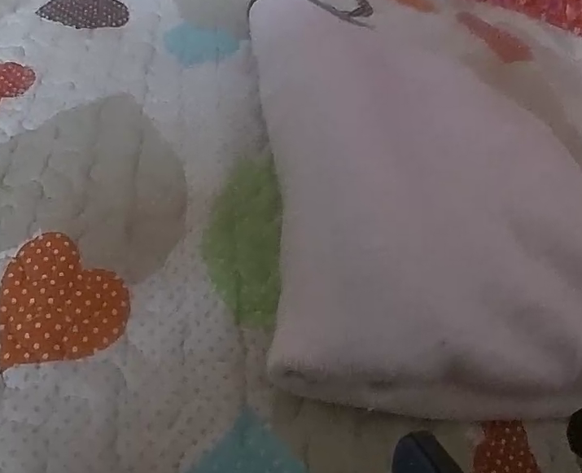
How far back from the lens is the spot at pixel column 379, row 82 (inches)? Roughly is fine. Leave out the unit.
10
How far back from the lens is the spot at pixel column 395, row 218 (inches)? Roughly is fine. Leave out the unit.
7
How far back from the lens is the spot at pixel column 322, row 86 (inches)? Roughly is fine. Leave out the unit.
9
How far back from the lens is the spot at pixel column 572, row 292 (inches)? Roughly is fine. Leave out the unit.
8
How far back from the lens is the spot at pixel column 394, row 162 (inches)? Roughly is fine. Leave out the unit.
7
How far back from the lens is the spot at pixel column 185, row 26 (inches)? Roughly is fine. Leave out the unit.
13
